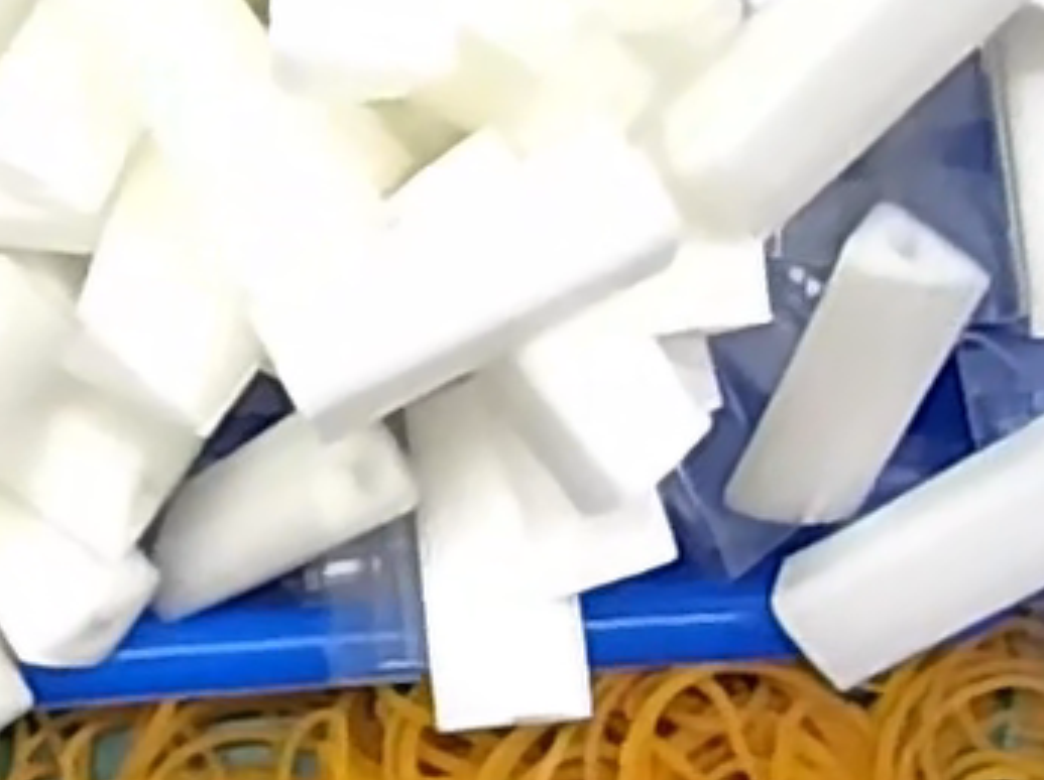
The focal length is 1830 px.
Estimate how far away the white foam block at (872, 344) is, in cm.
24.5
